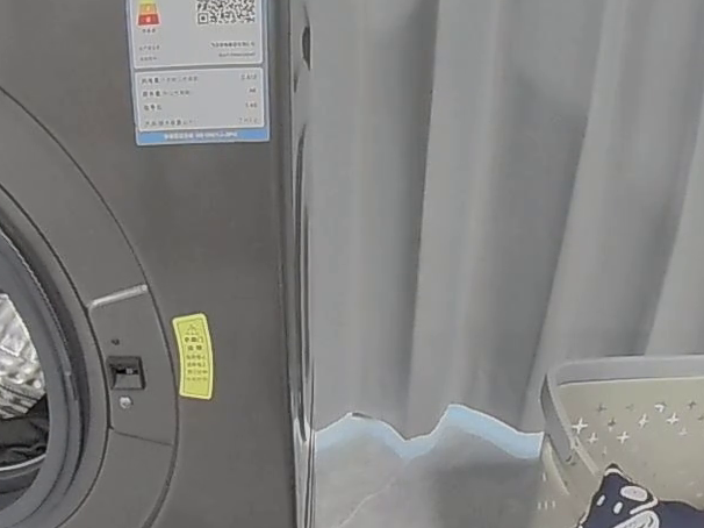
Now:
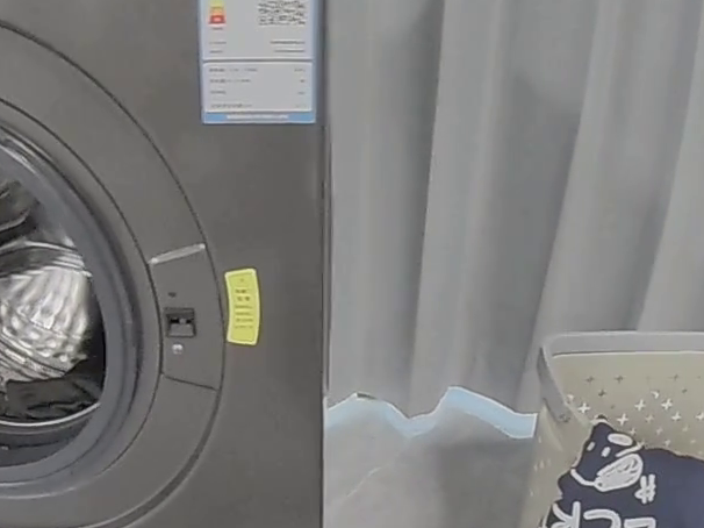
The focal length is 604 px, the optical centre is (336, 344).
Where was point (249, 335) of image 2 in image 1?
[202, 388]
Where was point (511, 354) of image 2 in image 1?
[514, 375]
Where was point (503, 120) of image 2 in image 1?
[504, 123]
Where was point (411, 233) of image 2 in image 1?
[407, 245]
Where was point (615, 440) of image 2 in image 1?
[627, 493]
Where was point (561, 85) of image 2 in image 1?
[566, 85]
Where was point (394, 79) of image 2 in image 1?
[386, 81]
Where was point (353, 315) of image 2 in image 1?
[346, 332]
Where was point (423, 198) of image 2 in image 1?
[418, 208]
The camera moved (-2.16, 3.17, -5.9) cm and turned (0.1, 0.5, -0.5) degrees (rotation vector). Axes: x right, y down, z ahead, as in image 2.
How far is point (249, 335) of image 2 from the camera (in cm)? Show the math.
In image 1: (202, 388)
Lens distortion: small
With the camera's turn undone = (202, 388) rotated by (-0.1, -0.5, 0.5) degrees = (196, 388)
Disparity in x = 196 − 249 = -53 px
Pixels from centre = 196 − 336 = -140 px
Depth = (focal length × move right − pixels from centre × move ahead) ÷ disparity = (604 × (-2.16) − (-140) × (-5.9)) ÷ (-53) = (-1304.64 − 826) ÷ (-53) = -2130.64 ÷ (-53) = 40.2 cm
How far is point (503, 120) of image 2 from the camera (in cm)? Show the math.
In image 1: (504, 123)
Lens distortion: too large to triangulate
Depth ≈ 92.4 cm
